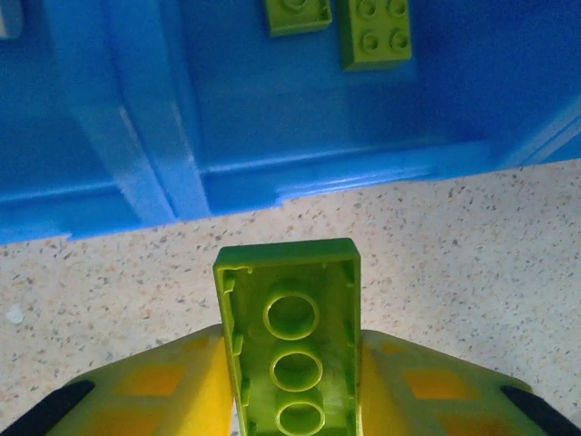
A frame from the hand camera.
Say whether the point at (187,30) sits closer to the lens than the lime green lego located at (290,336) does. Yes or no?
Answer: No.
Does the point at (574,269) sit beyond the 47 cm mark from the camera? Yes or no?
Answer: No.
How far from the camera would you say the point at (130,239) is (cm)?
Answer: About 18.6 cm.
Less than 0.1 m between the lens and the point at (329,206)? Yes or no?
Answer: No.
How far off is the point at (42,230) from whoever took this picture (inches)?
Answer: About 5.0 in.
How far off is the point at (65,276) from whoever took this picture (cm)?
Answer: About 18.2 cm.
